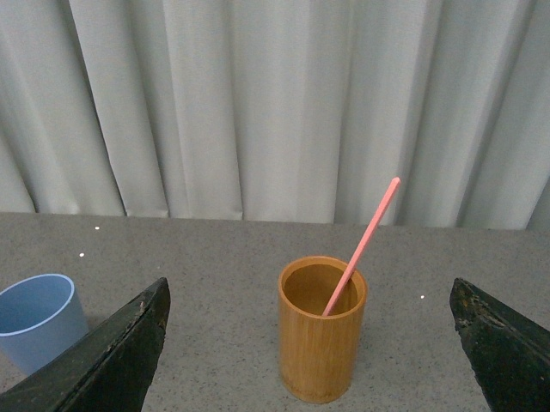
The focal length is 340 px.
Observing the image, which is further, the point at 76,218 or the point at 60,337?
the point at 76,218

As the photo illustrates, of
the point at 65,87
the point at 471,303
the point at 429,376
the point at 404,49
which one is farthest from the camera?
the point at 65,87

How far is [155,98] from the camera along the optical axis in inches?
21.88

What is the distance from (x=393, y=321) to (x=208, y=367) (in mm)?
236

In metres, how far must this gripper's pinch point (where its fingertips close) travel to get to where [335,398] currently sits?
0.309

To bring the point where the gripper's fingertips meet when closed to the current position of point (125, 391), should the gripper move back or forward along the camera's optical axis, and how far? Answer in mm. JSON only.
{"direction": "back", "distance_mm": 24}

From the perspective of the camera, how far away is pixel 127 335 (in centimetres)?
7.5

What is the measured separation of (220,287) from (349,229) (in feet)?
0.839

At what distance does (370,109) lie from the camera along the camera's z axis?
555 millimetres

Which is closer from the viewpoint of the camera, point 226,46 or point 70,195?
point 226,46

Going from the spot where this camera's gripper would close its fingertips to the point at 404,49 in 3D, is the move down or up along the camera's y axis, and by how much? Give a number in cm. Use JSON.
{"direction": "up", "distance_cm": 25.3}

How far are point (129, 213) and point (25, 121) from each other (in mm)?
232

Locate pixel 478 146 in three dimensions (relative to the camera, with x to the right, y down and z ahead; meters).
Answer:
(0.330, -0.104, 0.552)

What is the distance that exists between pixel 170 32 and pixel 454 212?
1.811 ft

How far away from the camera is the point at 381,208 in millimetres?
312

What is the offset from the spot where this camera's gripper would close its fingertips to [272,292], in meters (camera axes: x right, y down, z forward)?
(-0.011, 0.094, 0.384)

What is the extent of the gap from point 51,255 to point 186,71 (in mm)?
371

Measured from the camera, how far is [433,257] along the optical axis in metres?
0.546

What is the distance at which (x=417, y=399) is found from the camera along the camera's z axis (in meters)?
0.351

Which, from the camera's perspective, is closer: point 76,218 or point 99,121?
point 99,121

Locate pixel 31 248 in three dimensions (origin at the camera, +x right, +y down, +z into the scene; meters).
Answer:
(-0.413, 0.065, 0.573)

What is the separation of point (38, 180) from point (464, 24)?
779 mm

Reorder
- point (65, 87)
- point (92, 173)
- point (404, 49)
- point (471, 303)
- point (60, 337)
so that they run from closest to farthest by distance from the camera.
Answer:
point (471, 303)
point (60, 337)
point (404, 49)
point (65, 87)
point (92, 173)

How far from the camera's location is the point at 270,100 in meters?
0.540

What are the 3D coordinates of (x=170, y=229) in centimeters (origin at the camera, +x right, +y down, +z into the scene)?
(-18.9, 3.5, 61.6)

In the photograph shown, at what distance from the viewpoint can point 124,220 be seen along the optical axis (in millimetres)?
641

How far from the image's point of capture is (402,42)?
0.484 metres
